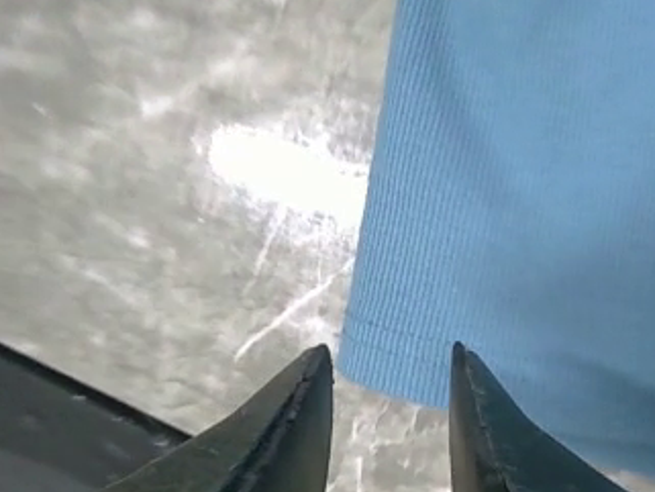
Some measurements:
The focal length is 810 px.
**Give me the direct distance from the spot at pixel x=172, y=60 to the spot at pixel x=570, y=45.
1) 27.4 centimeters
2) 17.5 centimeters
3) 11.2 centimeters
4) 43.0 centimeters**
3

**From where this photo was taken, how far away is the spot at pixel x=19, y=243?
1) 14.7 centimeters
2) 49.2 centimeters
3) 26.9 centimeters
4) 90.0 centimeters**
3

**dist the spot at pixel x=174, y=221 to the spot at pixel x=351, y=433?
1) 16.7 centimeters
2) 1.9 centimeters
3) 3.9 centimeters
4) 8.1 centimeters**
4

**I need to know which of the spot at pixel x=351, y=433 and the spot at pixel x=570, y=45 is farther from the camera.
1) the spot at pixel x=351, y=433
2) the spot at pixel x=570, y=45**
1

**Give me the depth of the spot at pixel x=172, y=60.
1) 50.7 centimeters
2) 23.4 centimeters
3) 10.8 centimeters
4) 5.0 centimeters**
2

**Camera-to-spot at pixel x=358, y=388 range?
1) 4.9 centimeters
2) 48.4 centimeters
3) 10.5 centimeters
4) 22.6 centimeters**
4

